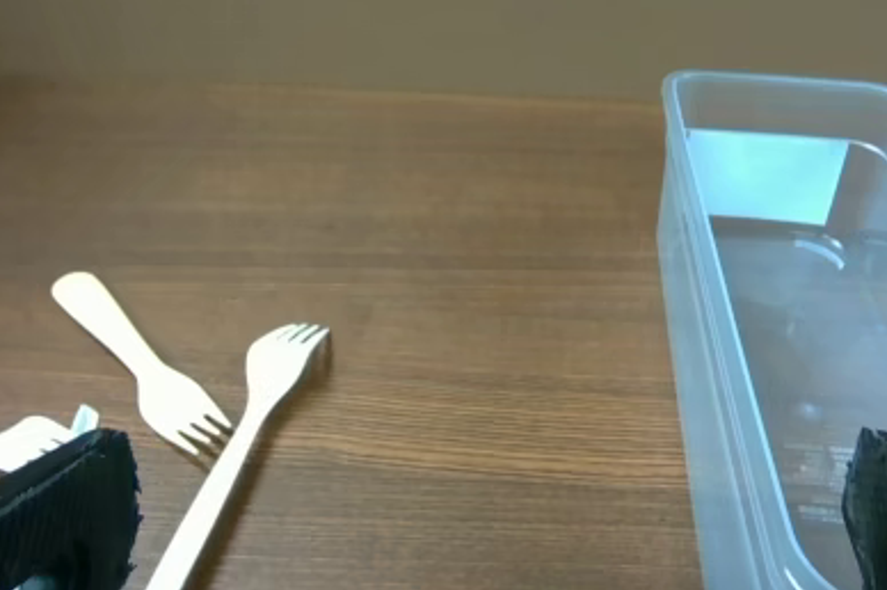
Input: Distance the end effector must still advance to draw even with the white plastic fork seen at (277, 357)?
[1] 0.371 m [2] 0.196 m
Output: 2
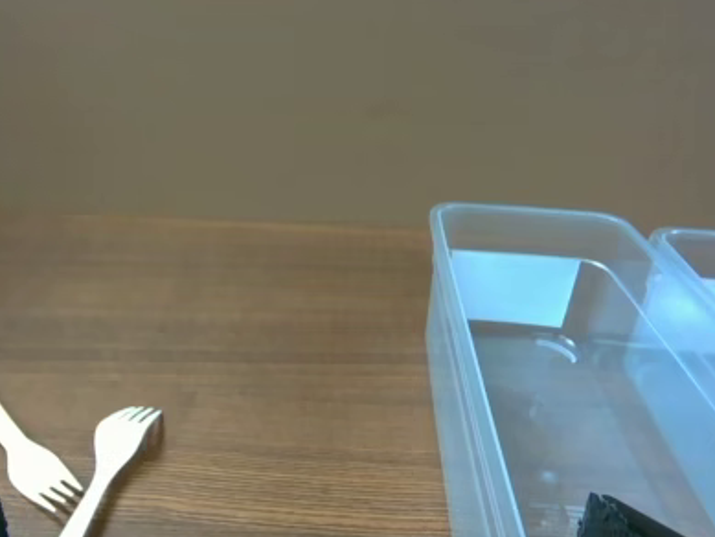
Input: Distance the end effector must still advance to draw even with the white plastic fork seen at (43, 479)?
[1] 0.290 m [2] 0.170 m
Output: 2
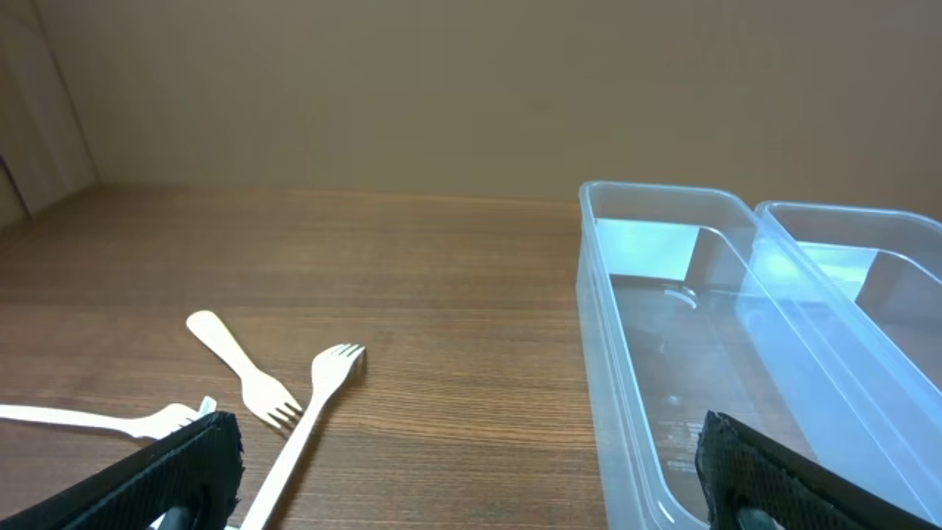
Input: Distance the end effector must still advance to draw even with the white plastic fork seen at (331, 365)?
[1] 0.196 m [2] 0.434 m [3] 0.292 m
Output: 1
